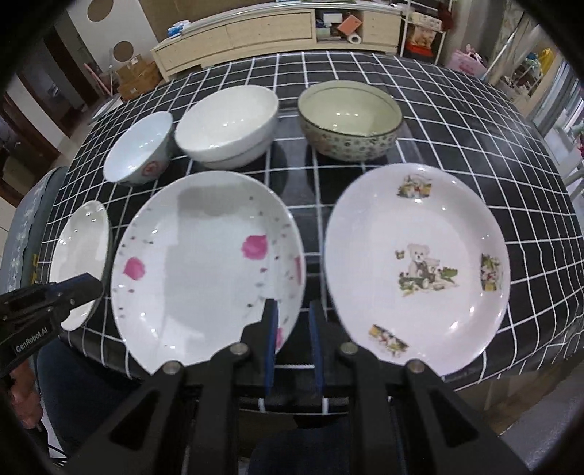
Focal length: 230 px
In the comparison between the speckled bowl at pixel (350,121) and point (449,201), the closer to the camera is point (449,201).
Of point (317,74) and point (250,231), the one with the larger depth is point (317,74).
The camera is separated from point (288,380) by 16.3 centimeters.
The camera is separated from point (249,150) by 19.7 centimeters.
